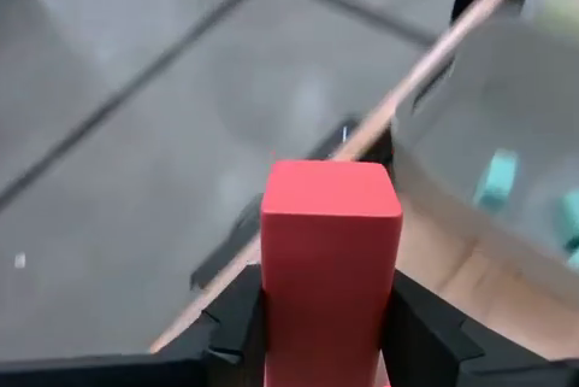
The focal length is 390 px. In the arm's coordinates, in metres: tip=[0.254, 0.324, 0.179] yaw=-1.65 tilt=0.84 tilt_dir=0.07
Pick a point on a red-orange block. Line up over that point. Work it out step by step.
Red-orange block: at (331, 228)
Spot straight below the gripper: (333, 288)
Gap right in the image ≈ 0.003 m
Gap up in the image ≈ 0.002 m
Image right, in the arm's axes = (cos(yaw), sin(yaw)) = (cos(-1.65), sin(-1.65)) = (-0.079, -0.997)
Image up, in the arm's axes = (-sin(yaw), cos(yaw)) = (0.997, -0.079)
Move = gap right * image right + gap up * image up = 0.003 * (-0.079, -0.997) + 0.002 * (0.997, -0.079) = (0.002, -0.003) m
Target = tip + move = (0.254, 0.324) + (0.002, -0.003) = (0.256, 0.321) m
Distance to move = sqrt(0.002^2 + (-0.003)^2) = 0.004 m
Lined up to begin with (within 0.02 m)? 0.004 < 0.02, so yes
